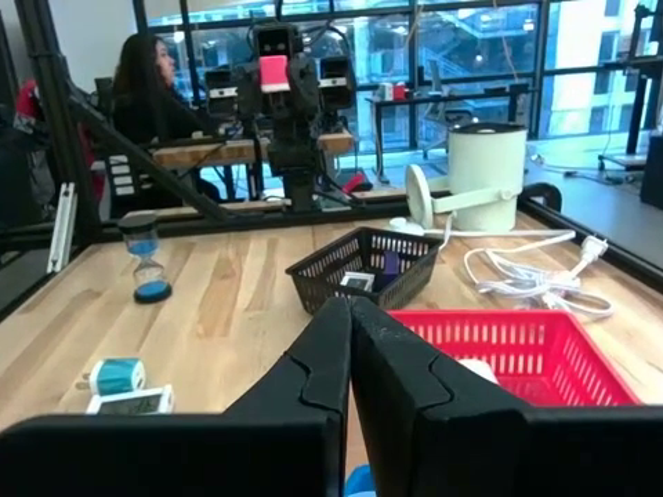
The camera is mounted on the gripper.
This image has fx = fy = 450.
**I'd like the distance from the camera to the spot at column 627, row 344. Answer in cm.**
39.6

**From the camera, how far is the spot at column 323, row 60? Answer in cm.**
54.9

**From this vantage point, how far off is the spot at column 629, row 193? Answer in cm.**
341.0

**Is it the case that the spot at column 328, row 198 is closer to the camera than the spot at column 184, row 102? Reply YES or NO.**
YES

**Tell me the distance from the viewpoint to the spot at column 489, row 73. Answer in cm.**
432.9

**What's the depth to the spot at column 93, row 119? Answer in cm.**
66.8

**In three-dimensional space, how far apart are the spot at column 489, row 73 and the spot at column 627, row 344? Answer in cm.**
449.1

**Roughly how far is the spot at column 323, row 60 from the spot at column 184, row 102 in the actual scene? Answer in cm.**
152.0

